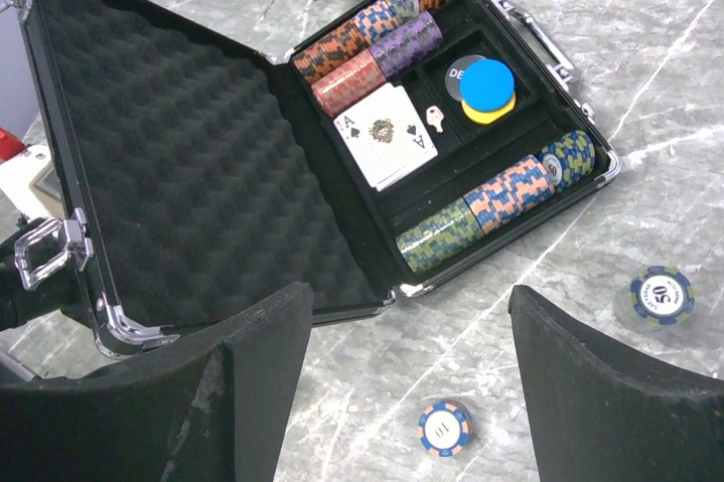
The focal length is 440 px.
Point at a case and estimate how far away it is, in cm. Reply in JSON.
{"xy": [224, 205], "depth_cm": 30.0}
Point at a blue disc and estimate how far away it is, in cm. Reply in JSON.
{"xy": [487, 87], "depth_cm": 40.6}
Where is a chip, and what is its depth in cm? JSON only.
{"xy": [445, 421], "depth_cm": 34.4}
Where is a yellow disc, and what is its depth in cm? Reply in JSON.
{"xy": [478, 117], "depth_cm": 41.0}
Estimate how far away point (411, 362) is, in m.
0.39
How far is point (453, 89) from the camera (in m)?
0.43
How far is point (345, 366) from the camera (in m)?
0.40
